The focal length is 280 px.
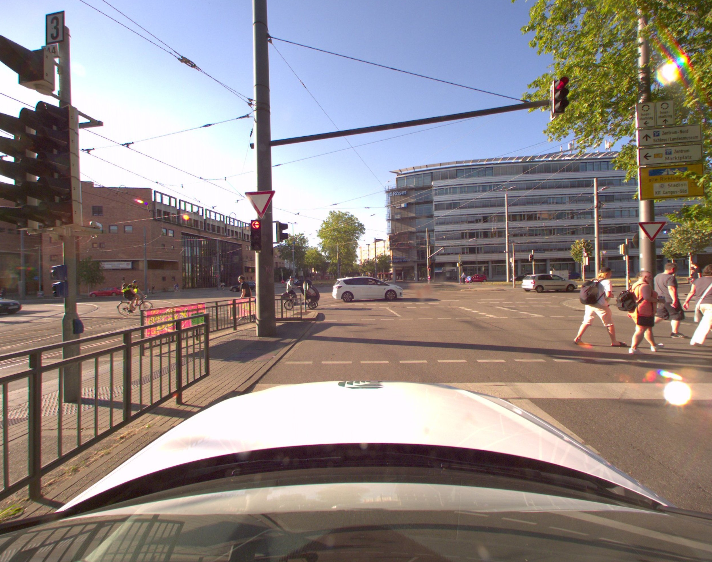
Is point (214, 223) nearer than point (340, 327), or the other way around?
point (340, 327)

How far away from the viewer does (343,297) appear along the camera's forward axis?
59.3ft

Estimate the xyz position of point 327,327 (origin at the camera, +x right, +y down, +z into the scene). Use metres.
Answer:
(-0.91, 1.45, 8.82)

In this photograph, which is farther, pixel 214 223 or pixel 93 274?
pixel 214 223

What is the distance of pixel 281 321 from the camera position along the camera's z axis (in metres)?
9.86

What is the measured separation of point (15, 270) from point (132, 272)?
15.1 m

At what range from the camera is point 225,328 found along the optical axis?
8197 millimetres

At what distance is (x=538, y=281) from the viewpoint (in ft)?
69.9

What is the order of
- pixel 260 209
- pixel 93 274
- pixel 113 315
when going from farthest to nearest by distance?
1. pixel 93 274
2. pixel 113 315
3. pixel 260 209

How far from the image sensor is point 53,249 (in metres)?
50.9

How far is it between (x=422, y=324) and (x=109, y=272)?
65293mm

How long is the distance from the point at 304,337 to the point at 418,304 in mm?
9313

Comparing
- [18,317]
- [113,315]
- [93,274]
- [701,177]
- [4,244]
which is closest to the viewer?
[701,177]

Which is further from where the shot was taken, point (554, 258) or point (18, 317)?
point (554, 258)

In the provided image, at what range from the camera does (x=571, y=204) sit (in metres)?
56.8

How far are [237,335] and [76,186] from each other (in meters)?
5.14

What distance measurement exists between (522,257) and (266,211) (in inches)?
2455

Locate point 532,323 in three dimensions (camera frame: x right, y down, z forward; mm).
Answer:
(5613, 1327, 8746)

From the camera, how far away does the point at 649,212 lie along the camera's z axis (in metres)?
56.4

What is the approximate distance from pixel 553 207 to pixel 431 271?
27.8m

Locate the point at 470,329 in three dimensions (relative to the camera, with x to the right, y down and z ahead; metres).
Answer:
(3.31, 1.38, 7.98)

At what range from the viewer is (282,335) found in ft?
24.6

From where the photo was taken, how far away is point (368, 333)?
7.44m
